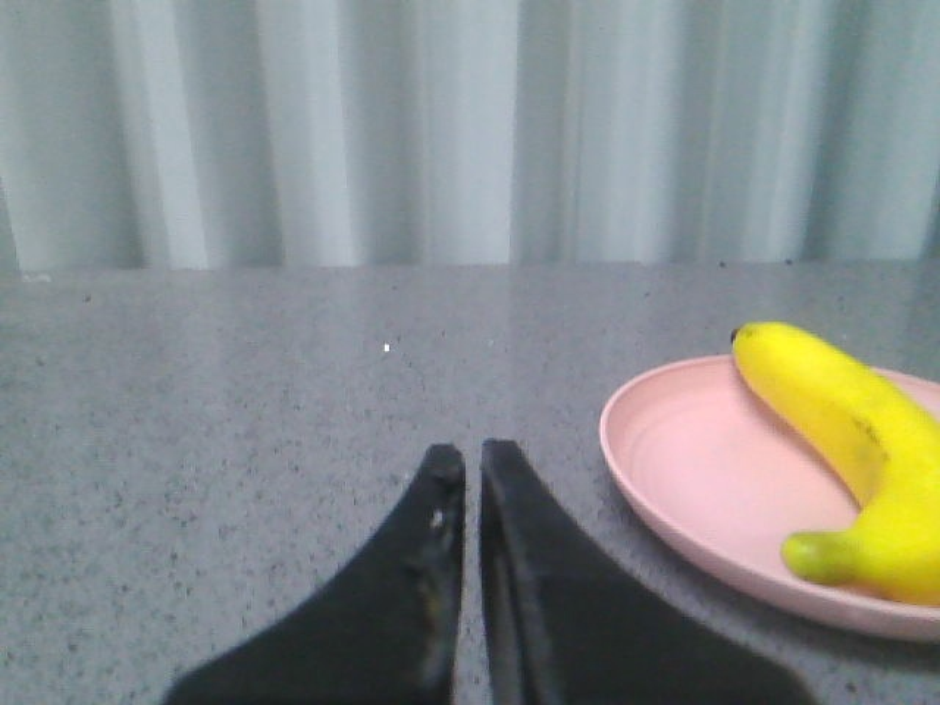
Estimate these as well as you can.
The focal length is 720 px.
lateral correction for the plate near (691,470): Right.
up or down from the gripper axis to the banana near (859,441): Down.
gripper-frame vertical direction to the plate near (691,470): Down.
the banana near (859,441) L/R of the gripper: Right.
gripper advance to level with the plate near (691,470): 8.0 in.
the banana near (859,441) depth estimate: 12.2 in.
